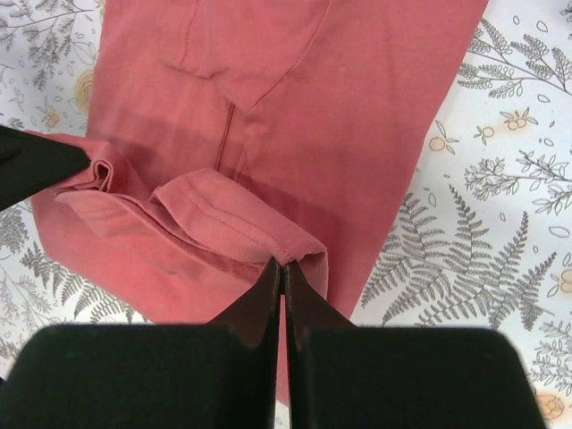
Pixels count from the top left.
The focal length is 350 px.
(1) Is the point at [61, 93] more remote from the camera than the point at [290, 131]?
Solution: Yes.
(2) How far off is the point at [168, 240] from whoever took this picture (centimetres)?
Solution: About 18.4 cm.
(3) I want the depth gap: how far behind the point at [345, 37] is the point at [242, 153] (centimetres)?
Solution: About 3.6 cm.
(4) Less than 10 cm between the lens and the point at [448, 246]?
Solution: No.
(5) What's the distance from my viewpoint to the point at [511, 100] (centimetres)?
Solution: About 19.3 cm.
